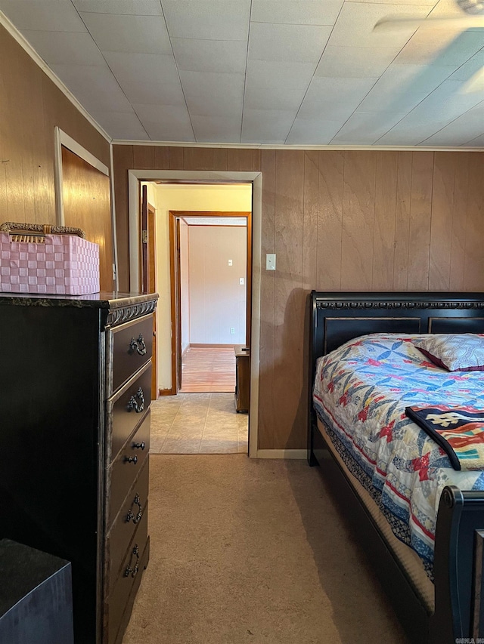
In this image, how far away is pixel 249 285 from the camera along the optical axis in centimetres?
337

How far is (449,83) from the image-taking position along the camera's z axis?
1876 millimetres

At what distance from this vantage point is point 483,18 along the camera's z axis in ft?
4.55

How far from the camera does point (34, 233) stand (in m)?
1.15

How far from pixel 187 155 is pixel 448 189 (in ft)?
6.09

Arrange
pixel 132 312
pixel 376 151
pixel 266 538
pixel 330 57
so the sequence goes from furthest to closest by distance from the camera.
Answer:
1. pixel 376 151
2. pixel 266 538
3. pixel 330 57
4. pixel 132 312

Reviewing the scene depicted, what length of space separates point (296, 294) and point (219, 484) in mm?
1400

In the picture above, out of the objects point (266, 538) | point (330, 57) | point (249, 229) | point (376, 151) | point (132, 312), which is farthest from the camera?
point (249, 229)

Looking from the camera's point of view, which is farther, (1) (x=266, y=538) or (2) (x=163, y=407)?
(2) (x=163, y=407)

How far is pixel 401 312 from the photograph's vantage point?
9.45 ft

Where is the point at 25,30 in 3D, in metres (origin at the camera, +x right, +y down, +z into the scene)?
(-0.80, -1.07, 1.50)

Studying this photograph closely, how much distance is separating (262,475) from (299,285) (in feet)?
4.42

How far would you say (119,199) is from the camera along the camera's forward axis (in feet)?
9.34

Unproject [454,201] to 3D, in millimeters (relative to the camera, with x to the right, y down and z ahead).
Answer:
(1519, -858, 2900)

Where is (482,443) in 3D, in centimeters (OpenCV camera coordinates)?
(70, 35, 118)

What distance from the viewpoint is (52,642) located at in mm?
908

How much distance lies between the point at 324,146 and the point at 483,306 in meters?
1.60

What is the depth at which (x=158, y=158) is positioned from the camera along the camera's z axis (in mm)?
2830

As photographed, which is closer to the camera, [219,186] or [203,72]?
[203,72]

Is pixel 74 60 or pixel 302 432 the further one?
pixel 302 432

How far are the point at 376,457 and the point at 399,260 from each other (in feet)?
5.89

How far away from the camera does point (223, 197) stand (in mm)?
4406

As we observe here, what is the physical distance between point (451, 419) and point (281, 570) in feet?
3.51
